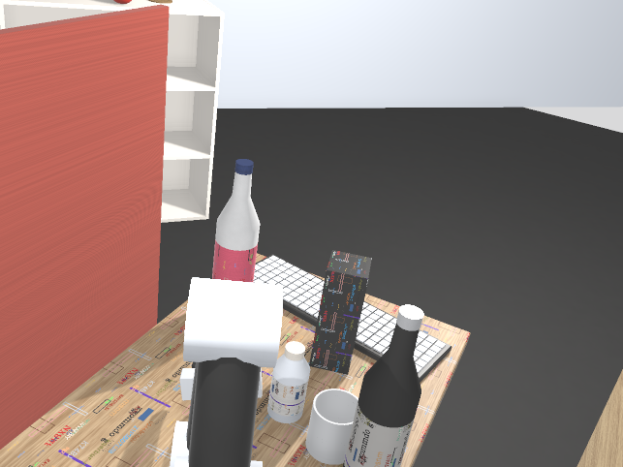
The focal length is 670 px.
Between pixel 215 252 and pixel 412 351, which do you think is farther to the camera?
pixel 215 252

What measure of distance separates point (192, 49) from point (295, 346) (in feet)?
6.701

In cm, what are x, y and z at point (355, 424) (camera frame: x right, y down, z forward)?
(5.7, 25.1, 87.3)

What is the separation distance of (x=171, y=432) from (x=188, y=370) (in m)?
0.108

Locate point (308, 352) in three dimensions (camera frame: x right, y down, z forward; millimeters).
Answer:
(-5, 211, 1183)

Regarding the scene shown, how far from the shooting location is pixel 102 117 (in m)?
1.253

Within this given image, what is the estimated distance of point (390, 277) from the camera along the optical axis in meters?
2.648

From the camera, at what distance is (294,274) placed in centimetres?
137.1

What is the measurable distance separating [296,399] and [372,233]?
198.8cm

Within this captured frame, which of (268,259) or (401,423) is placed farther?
(268,259)

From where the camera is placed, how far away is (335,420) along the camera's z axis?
1016 millimetres

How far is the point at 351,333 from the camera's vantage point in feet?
3.619

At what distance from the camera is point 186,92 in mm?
2830

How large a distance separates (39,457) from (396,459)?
1.580ft

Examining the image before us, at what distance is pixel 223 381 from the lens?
64.2 centimetres

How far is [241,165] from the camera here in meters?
1.110

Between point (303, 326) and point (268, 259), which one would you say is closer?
point (303, 326)
